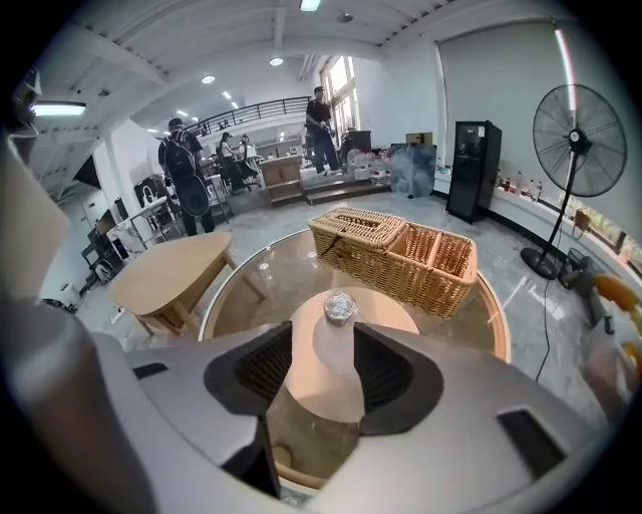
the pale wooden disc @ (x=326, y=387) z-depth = 36 cm.
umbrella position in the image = No umbrella visible.
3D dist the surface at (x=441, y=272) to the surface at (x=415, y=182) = 253 cm.
